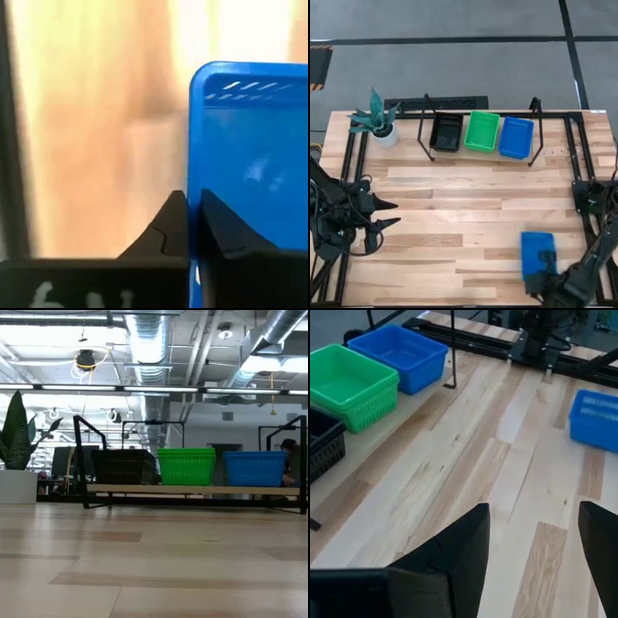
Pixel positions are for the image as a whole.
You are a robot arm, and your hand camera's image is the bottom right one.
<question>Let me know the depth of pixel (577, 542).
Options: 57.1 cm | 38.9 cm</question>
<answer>38.9 cm</answer>
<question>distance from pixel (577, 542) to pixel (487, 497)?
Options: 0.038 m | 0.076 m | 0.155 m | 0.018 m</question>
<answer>0.155 m</answer>
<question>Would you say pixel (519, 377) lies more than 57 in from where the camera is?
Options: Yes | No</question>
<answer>No</answer>
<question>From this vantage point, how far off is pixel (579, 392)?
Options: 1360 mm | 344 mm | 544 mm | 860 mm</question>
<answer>544 mm</answer>
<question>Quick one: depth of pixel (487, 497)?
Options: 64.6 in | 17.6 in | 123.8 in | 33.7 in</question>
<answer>17.6 in</answer>
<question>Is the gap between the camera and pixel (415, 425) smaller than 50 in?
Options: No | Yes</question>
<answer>Yes</answer>
